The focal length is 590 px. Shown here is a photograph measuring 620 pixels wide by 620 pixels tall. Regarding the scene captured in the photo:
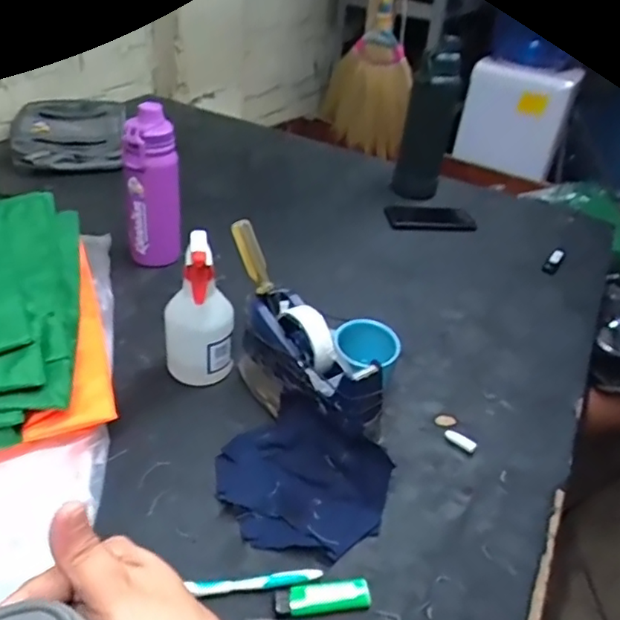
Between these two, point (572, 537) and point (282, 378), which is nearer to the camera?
point (282, 378)

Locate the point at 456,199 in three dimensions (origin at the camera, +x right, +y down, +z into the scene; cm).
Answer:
(30.9, -23.4, 124.9)

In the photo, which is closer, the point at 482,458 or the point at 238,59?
the point at 482,458

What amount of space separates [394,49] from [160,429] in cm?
161.4

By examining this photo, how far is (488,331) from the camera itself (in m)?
0.859

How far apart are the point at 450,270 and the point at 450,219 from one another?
180mm

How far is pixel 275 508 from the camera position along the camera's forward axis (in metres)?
0.570

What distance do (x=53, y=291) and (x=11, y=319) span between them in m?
0.131

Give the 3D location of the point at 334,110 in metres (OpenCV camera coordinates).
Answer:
(0.087, -0.698, 2.064)

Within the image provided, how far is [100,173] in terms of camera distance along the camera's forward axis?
113.5 cm

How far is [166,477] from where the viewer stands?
1.955ft

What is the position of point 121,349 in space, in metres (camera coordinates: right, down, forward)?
(-0.241, 0.050, 0.754)

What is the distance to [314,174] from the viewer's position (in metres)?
1.266

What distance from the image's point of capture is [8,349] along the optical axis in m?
0.574

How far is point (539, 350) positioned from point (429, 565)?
0.411 metres

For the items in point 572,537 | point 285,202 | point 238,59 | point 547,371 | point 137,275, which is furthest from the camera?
point 238,59

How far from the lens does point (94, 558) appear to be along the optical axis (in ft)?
0.930

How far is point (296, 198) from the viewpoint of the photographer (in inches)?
43.61

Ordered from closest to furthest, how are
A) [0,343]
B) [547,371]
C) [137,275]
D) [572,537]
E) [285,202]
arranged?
[0,343]
[547,371]
[137,275]
[285,202]
[572,537]

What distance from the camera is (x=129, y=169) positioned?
81.7 cm

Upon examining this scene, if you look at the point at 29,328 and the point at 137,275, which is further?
the point at 137,275

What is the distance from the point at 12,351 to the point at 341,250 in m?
0.603

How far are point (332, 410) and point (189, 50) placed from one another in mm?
1298
